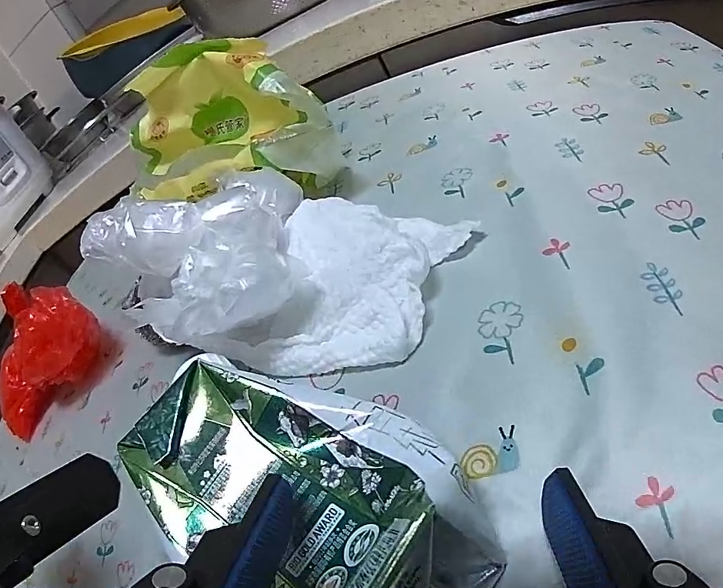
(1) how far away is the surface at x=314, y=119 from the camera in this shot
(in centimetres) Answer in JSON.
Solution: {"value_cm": 24.4}
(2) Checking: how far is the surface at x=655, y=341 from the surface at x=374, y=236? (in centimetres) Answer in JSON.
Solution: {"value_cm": 11.4}
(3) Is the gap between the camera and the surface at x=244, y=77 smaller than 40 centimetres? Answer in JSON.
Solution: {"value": true}
